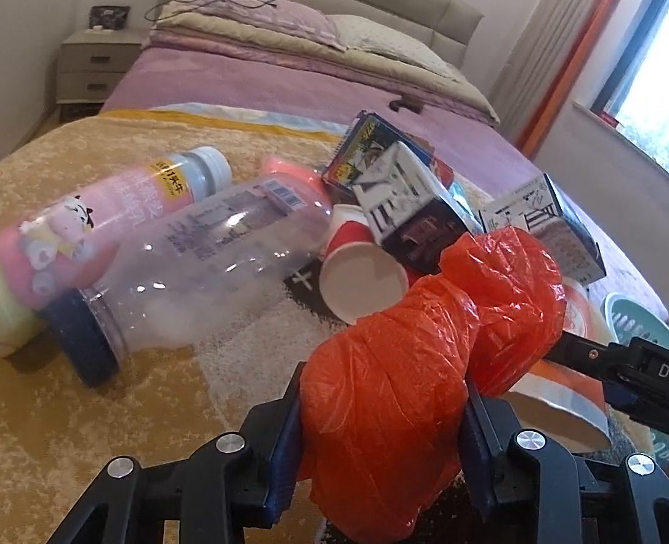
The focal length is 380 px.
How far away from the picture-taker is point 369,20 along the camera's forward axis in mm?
1610

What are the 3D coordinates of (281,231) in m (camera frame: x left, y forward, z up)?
(0.027, 0.192, 0.020)

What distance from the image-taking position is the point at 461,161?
3.712ft

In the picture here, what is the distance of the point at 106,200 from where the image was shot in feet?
0.511

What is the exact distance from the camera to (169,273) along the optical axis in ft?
0.502

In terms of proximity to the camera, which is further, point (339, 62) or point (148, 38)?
point (339, 62)

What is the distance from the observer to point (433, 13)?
185.7 centimetres

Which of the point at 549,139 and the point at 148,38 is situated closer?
the point at 148,38

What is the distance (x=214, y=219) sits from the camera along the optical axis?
0.564 feet

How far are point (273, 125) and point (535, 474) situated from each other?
377 millimetres

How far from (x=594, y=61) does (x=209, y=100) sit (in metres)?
2.303

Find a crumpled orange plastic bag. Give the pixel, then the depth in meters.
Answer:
[419,355], 0.096 meters

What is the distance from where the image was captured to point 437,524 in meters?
0.143

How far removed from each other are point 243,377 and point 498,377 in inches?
4.49

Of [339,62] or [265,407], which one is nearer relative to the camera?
[265,407]

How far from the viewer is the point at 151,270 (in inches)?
5.94

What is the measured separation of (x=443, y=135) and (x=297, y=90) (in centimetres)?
56.3

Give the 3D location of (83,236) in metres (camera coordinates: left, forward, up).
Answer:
(0.113, 0.142, 0.016)
